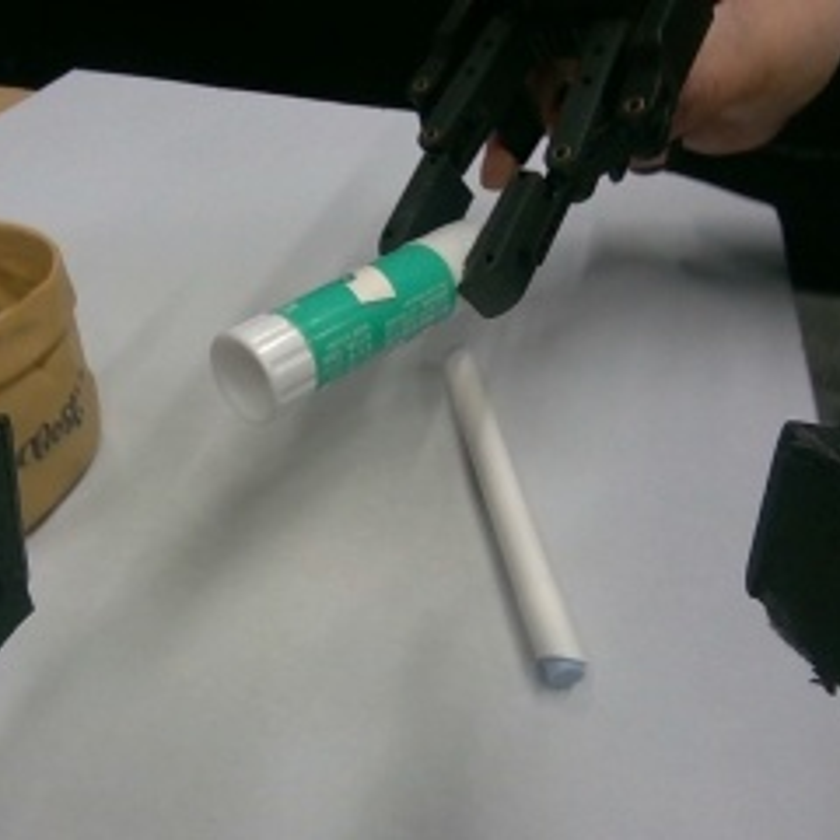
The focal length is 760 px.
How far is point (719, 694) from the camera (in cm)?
21.0
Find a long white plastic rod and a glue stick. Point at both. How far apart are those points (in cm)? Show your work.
Long white plastic rod: at (533, 586), depth ≈ 22.4 cm
Glue stick: at (306, 341), depth ≈ 18.7 cm
Difference across the image ≈ 9.6 cm
Depth difference = 22.4 − 18.7 = 3.7 cm
Distance = √(difference across the image² + depth difference²) = √(9.6² + 3.7²) = 10.3 cm
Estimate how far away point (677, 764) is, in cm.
19.6
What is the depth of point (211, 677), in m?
0.214
